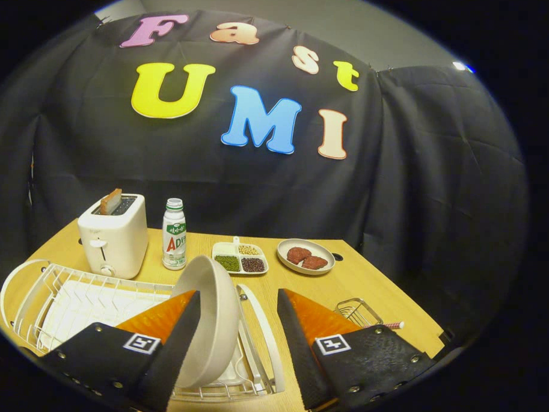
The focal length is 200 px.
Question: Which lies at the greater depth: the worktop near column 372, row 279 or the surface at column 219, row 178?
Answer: The surface at column 219, row 178.

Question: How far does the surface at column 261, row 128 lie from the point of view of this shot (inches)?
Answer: 29.7in.

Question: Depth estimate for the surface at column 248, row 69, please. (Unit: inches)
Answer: 25.7in.

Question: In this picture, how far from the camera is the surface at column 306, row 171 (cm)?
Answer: 89.2cm.

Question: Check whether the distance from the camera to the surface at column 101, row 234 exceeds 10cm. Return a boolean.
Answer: True

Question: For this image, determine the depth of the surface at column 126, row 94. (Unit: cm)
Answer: 47.0cm.

